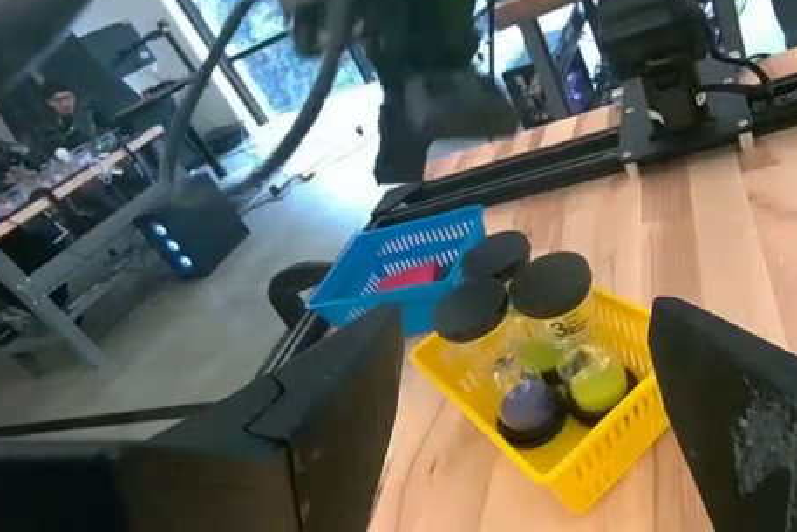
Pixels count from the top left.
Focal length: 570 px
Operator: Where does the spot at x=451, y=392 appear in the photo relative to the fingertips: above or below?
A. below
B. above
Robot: A. below
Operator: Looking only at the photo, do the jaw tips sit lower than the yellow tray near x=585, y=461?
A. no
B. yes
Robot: A. no
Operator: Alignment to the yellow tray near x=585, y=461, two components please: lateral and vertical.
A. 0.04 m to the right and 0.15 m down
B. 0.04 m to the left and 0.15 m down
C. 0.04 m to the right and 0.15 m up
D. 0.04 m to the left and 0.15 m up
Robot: A. 0.04 m to the right and 0.15 m down
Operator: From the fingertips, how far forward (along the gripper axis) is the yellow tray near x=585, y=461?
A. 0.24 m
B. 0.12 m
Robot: B. 0.12 m
